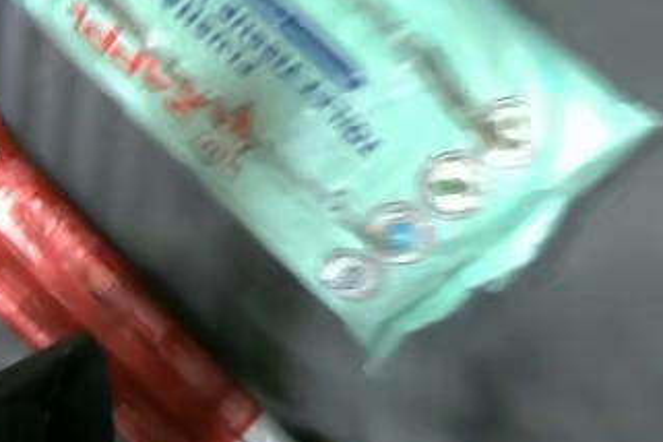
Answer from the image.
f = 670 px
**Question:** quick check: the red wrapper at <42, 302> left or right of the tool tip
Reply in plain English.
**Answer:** To reach the red wrapper at <42, 302>, the hand has to go left.

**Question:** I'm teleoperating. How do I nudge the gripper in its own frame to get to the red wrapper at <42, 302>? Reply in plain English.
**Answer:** Measured from the fingertips in the gripper's own frame, the red wrapper at <42, 302> lies 0.092 meters to the left, 0.033 meters down and 0.053 meters forward.

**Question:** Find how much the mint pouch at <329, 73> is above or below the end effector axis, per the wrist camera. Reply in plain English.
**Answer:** In the wrist view, the vertical jog that puts the tool tip in line with the mint pouch at <329, 73> is 0.026 meters up.

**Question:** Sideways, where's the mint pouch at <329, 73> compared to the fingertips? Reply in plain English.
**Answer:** The off-center distance of the mint pouch at <329, 73> from the gripper centerline is 0.019 meters to the left.

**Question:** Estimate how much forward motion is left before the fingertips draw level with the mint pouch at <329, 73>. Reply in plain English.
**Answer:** The fingertips would draw level with the mint pouch at <329, 73> after a forward move of 0.051 meters.

